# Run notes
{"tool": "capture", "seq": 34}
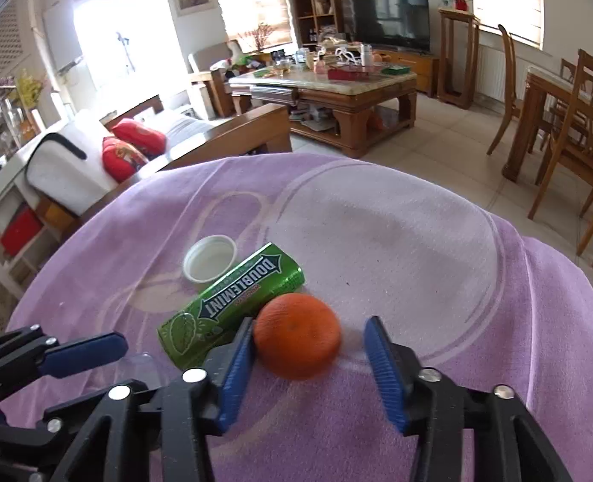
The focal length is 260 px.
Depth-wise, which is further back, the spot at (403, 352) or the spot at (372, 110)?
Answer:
The spot at (372, 110)
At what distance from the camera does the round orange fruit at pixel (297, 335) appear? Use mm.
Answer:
99mm
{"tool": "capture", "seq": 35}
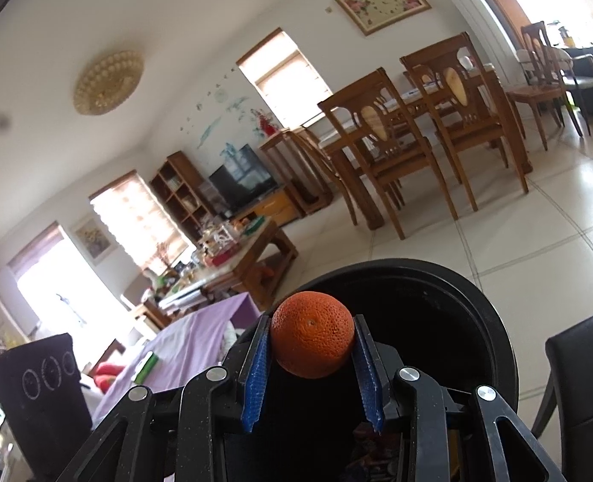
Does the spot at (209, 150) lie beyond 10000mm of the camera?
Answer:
No
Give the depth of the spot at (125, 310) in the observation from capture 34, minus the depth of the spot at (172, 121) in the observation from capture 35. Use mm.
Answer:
-3998mm
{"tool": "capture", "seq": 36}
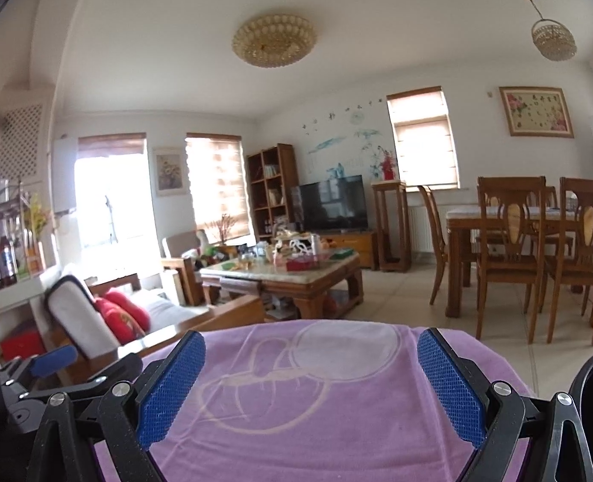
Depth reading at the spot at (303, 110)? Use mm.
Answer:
4384mm
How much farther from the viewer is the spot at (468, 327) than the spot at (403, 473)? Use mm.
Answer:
1463mm
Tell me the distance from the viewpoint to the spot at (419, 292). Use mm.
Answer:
2426mm
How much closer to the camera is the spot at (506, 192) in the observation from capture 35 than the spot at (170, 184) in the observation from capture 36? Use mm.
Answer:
2319mm
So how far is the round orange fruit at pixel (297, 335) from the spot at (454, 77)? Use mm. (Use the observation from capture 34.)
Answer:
3452mm
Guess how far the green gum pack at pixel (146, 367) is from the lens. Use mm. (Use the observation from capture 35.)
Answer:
460mm
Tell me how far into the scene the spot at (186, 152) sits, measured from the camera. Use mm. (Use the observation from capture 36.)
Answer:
3946mm
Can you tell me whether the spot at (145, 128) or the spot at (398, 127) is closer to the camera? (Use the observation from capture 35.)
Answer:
The spot at (398, 127)
